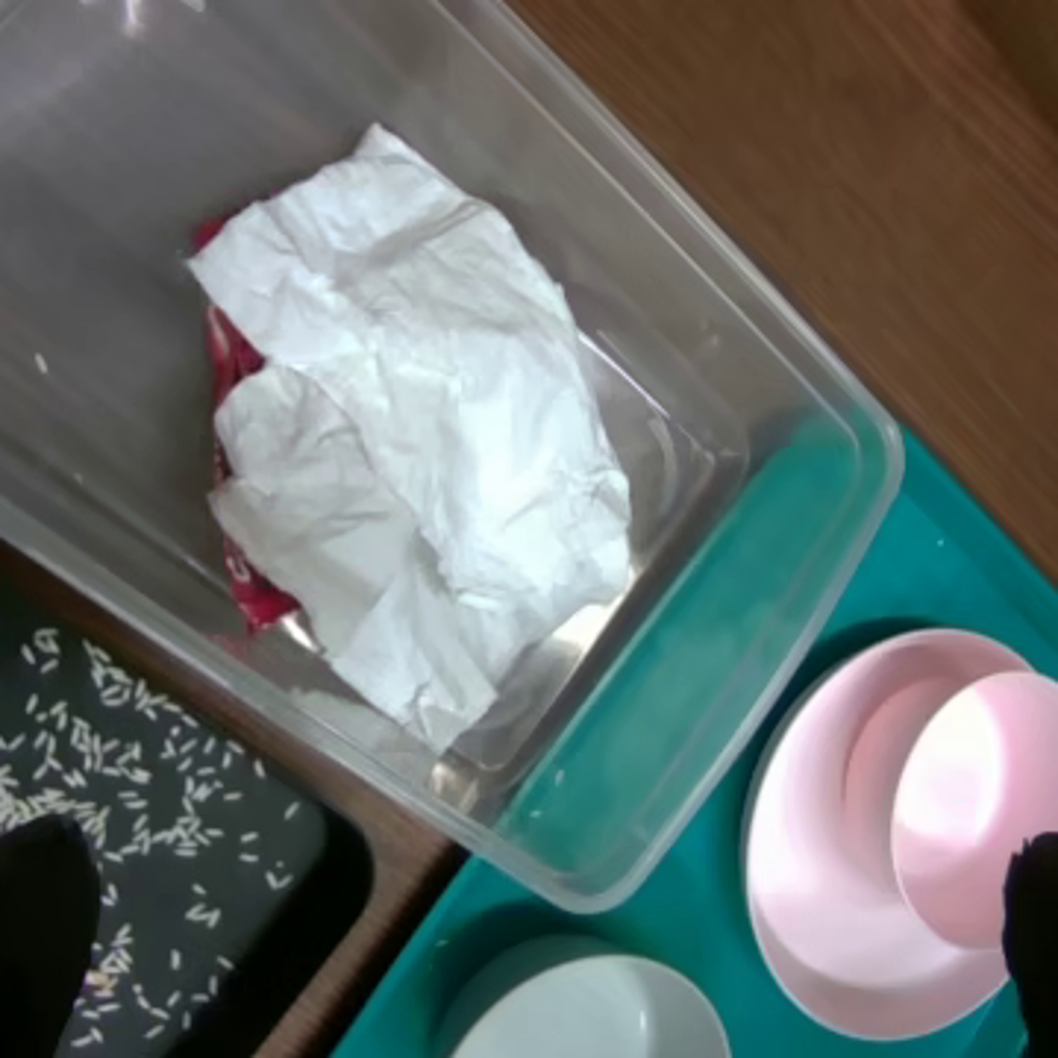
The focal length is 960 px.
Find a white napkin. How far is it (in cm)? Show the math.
Location: (424, 498)
Endpoints: (239, 217), (561, 622)
Size in pixels = √((561 - 239)² + (622 - 217)²) = 517 px
Physical size ≈ 17.6 cm
Depth = focal length × physical size / size in pixels = 960 × 17.6 / 517 = 32.7 cm
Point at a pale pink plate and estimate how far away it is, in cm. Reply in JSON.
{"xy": [877, 980], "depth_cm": 44.3}
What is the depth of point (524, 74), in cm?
27.0
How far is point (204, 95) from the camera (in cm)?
32.2
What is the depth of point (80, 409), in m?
0.313
